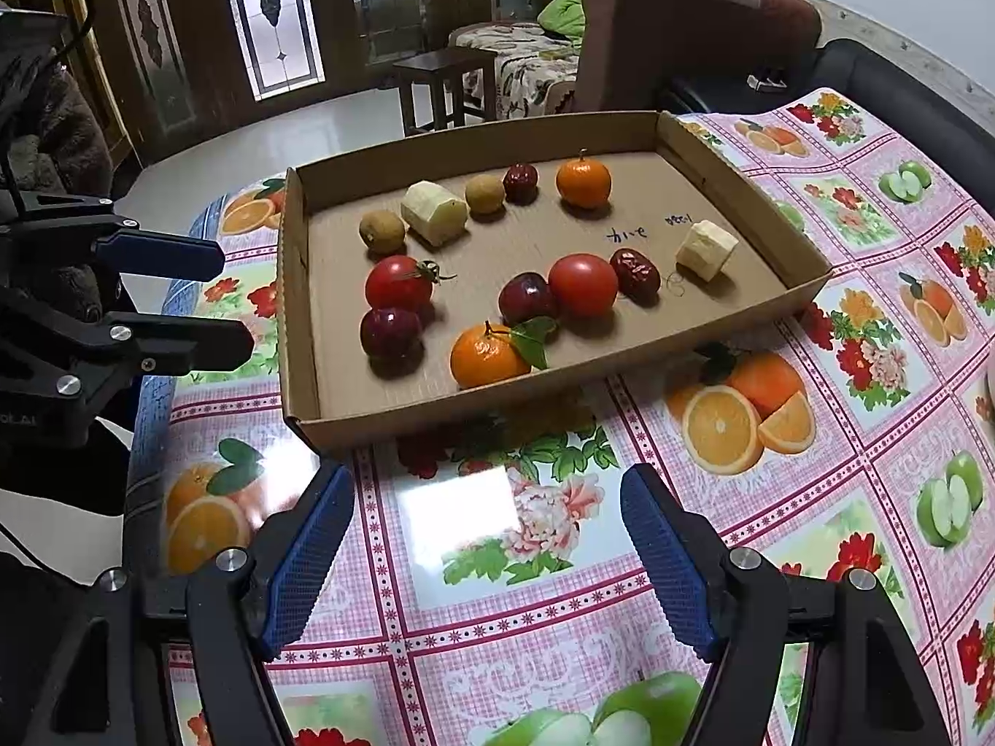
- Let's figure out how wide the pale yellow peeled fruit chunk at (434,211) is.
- 0.043 m
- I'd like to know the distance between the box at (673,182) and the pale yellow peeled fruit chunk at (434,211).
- 0.195 m
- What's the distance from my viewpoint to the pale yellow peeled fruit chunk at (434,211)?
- 0.250 m
